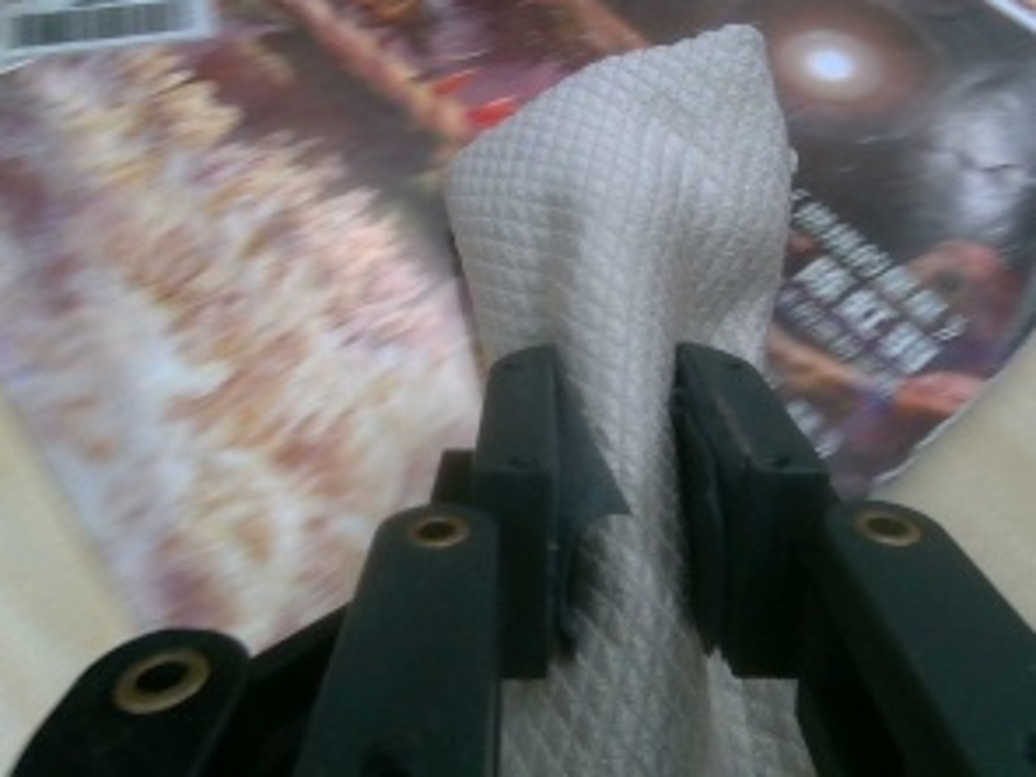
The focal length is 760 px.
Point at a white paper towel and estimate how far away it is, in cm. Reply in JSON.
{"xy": [621, 194], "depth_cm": 9.5}
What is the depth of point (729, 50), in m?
0.114
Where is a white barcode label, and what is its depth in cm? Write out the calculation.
Pixel: (117, 15)
Endpoints: (0, 27), (209, 3)
Apparent size = √((209 − 0)² + (27 − 3)²) = 210 px
Actual size ≈ 3.9 cm
Distance = focal length × actual size / apparent size = 760 × 3.9 / 210 = 14.1 cm
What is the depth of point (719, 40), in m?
0.114
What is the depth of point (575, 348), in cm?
9.1
